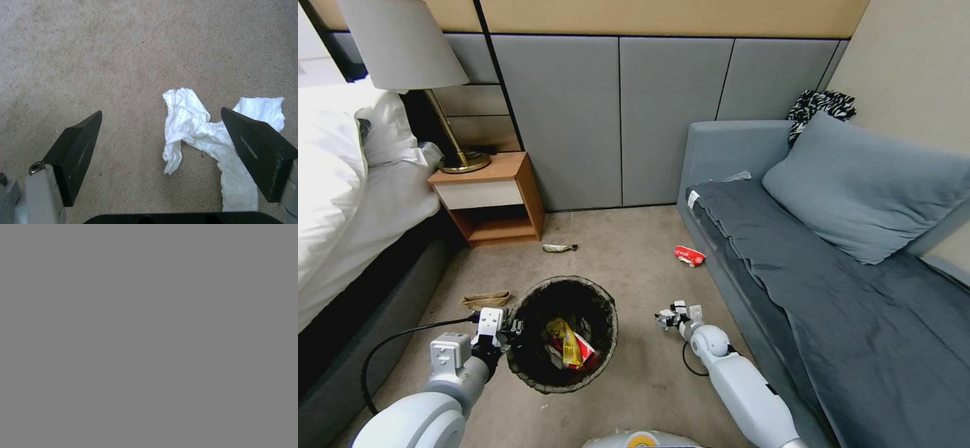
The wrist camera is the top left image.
The nearer to the camera, of the crumpled white paper at pixel (x=192, y=124) and the spot at pixel (x=49, y=65), is the crumpled white paper at pixel (x=192, y=124).
In this photo, of the spot at pixel (x=42, y=187) and the spot at pixel (x=50, y=118), the more distant one is the spot at pixel (x=50, y=118).
The camera is separated from the spot at pixel (x=142, y=184) by 202 millimeters.
The distance of the spot at pixel (x=49, y=65) from the crumpled white paper at pixel (x=192, y=124) is about 280 millimeters.
The distance separating the spot at pixel (x=50, y=118) and the spot at pixel (x=42, y=187) is roughly 224 millimeters.
